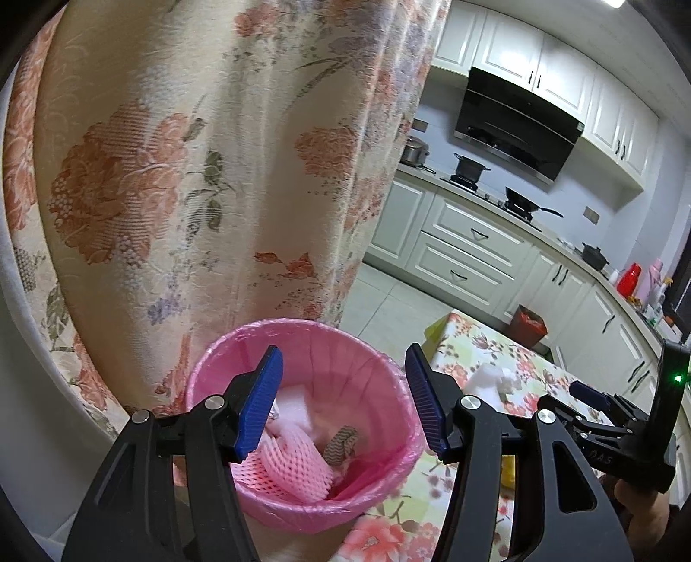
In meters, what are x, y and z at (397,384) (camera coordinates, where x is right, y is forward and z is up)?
(0.058, 0.291, -0.115)

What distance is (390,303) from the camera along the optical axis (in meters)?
1.701

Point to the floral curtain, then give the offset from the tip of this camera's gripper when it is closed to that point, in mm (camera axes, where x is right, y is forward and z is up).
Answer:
(194, 173), offset (-118, 38, 122)

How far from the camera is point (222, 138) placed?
6.96 inches

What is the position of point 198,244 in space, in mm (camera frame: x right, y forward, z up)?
(-134, 213, 37)

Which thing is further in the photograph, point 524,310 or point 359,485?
point 524,310

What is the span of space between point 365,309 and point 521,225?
1.141 m

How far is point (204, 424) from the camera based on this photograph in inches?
2.48

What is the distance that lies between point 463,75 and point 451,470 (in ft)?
7.052

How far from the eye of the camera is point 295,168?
27.1cm

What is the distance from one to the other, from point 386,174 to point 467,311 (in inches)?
61.58

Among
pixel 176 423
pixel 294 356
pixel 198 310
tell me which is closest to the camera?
pixel 176 423

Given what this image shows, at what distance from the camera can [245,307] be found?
33.1 centimetres

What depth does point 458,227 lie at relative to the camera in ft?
5.292

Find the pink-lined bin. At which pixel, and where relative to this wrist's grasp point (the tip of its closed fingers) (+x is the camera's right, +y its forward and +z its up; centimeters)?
[302,432], offset (-5.8, 17.9, -15.8)

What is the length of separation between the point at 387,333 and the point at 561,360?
4.281 ft

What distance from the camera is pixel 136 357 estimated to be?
0.142 m

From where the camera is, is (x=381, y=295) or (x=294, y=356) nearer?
(x=294, y=356)

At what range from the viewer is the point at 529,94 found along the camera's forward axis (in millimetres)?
1161

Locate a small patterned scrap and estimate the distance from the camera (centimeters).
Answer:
(341, 445), 34.7 centimeters
